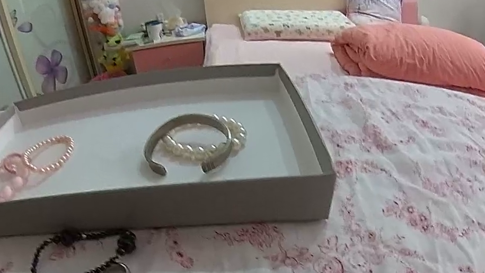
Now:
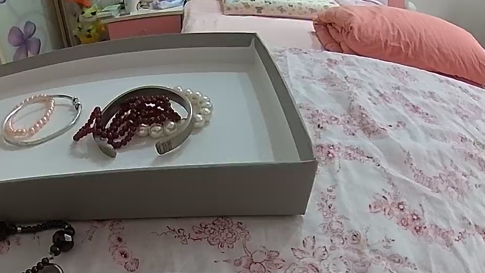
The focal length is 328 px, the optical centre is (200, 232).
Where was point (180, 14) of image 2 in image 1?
[202, 41]
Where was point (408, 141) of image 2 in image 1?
[417, 154]
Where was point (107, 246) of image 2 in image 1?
[165, 248]
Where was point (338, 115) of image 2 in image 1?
[354, 134]
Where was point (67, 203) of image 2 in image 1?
[130, 213]
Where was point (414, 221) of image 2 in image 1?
[422, 221]
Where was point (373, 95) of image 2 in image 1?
[386, 114]
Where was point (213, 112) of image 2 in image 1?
[247, 136]
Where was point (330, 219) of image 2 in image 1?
[350, 222]
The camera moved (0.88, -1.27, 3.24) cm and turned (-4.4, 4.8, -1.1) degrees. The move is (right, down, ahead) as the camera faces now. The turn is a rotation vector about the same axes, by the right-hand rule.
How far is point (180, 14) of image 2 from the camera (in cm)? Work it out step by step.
In image 1: (202, 41)
Lens distortion: too large to triangulate
Depth by eye ≈ 154.2 cm
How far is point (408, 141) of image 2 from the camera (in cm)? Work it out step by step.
In image 1: (417, 154)
Lens distortion: too large to triangulate
Depth by eye ≈ 20.6 cm
